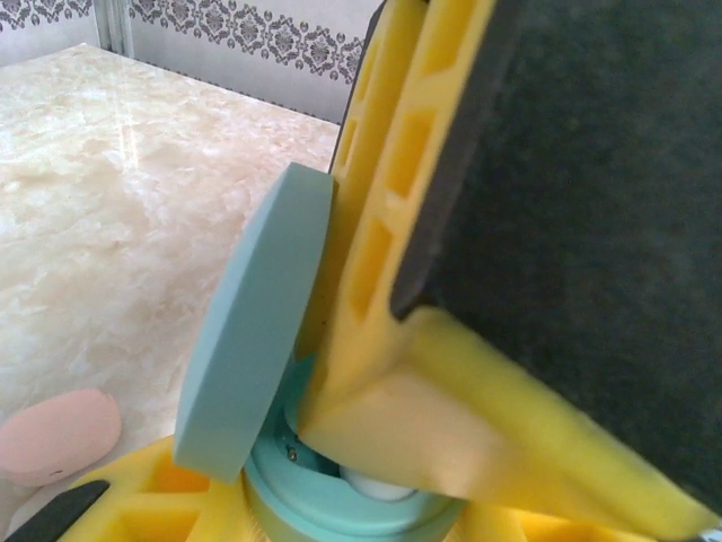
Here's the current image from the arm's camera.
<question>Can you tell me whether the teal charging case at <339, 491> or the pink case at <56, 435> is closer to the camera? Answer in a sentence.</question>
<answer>Of the teal charging case at <339, 491> and the pink case at <56, 435>, the lower depth value goes to the teal charging case.</answer>
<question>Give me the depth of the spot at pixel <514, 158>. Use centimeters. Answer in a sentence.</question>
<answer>Looking through the camera, the spot at pixel <514, 158> is about 3 centimeters away.</answer>
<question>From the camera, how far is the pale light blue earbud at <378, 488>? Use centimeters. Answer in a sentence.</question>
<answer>The range from the camera to the pale light blue earbud at <378, 488> is 6 centimeters.</answer>
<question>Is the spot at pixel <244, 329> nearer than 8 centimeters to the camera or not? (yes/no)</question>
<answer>yes</answer>
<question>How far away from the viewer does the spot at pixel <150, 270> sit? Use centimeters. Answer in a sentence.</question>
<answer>The camera sees the spot at pixel <150, 270> at a depth of 37 centimeters.</answer>
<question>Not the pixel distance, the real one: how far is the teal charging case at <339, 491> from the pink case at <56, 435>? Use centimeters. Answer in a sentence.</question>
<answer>The distance from the teal charging case at <339, 491> to the pink case at <56, 435> is 24 centimeters.</answer>
